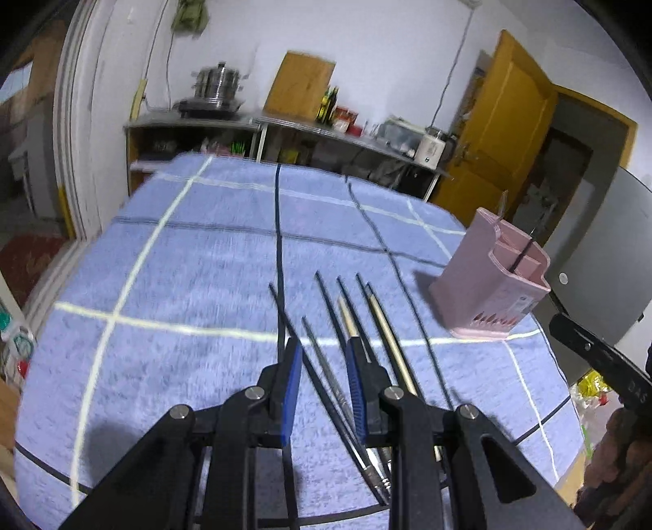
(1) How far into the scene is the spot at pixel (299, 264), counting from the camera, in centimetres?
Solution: 29.7 cm
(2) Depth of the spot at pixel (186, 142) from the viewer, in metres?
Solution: 1.034 m
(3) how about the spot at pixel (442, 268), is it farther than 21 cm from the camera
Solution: Yep
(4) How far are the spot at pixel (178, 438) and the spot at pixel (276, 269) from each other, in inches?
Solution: 9.2 in
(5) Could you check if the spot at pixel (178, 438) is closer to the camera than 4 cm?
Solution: Nope
